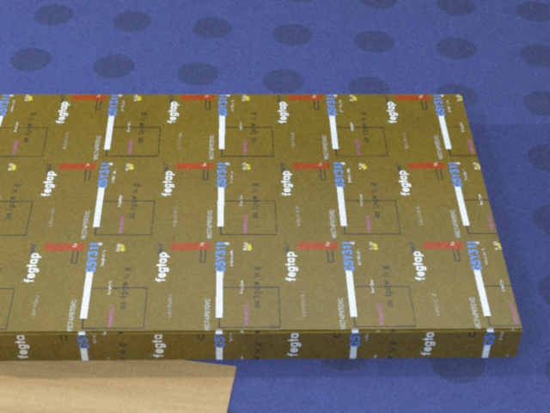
- Taking point (17, 322) as the reference, how far behind it is point (381, 16) in depth? Report lengths in cm.
- Something like 21.3 centimetres.
- Let me know the depth of point (240, 377). Report lengths in cm.
- It's roughly 45.2 centimetres from the lens.
- Point (192, 280) — depth? Report lengths in cm.
- The camera is 46.8 centimetres from point (192, 280).
